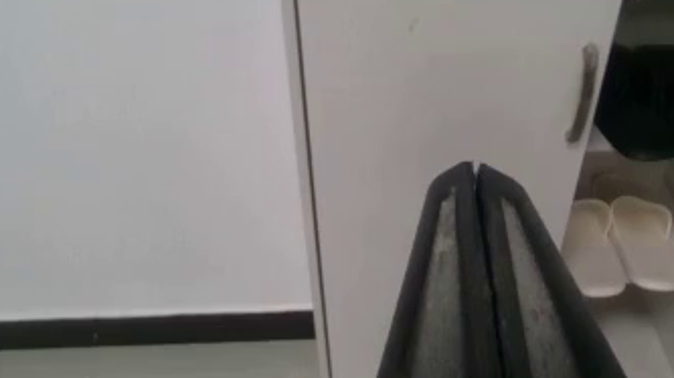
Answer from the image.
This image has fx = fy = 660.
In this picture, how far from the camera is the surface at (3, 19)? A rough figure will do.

74 centimetres

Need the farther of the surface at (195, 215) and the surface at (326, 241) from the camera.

The surface at (195, 215)

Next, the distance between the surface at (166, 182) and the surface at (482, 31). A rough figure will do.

53 centimetres

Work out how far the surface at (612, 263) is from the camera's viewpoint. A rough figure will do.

73 centimetres

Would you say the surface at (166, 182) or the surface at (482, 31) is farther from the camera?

The surface at (166, 182)

